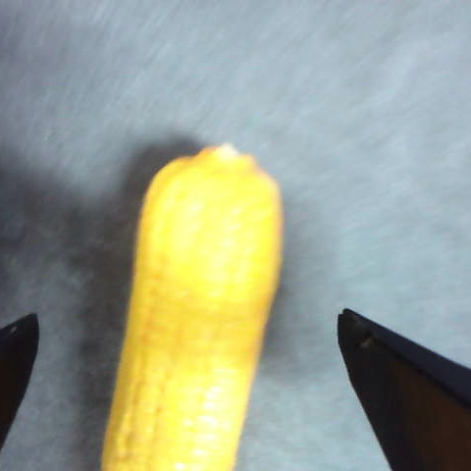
Q1. The yellow corn cob @ (207, 260): does the gripper go up or down in its camera picture to point straight at it?
A1. up

Q2. How far should you strafe to line up with the yellow corn cob @ (207, 260), in millimetres? Roughly is fine. Spell it out.
A2. five millimetres to the right

